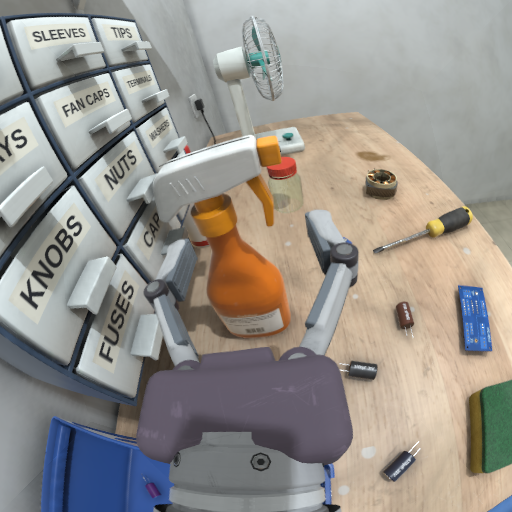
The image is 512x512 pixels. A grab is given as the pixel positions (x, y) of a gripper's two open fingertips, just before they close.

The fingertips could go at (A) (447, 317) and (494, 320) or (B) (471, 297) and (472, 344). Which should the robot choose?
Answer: A

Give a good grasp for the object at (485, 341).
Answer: [[452, 318], [491, 321]]

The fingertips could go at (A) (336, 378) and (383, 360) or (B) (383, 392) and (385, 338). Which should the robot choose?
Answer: A

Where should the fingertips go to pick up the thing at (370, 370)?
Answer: [[358, 389], [365, 355]]

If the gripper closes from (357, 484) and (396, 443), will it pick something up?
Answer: No

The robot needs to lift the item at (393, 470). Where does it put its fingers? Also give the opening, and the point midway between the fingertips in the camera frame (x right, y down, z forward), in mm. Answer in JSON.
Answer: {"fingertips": [[385, 454], [408, 477]], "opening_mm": 40, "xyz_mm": [136, 203, 146]}

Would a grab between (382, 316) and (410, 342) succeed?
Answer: No

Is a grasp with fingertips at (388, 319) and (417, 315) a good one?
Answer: Yes

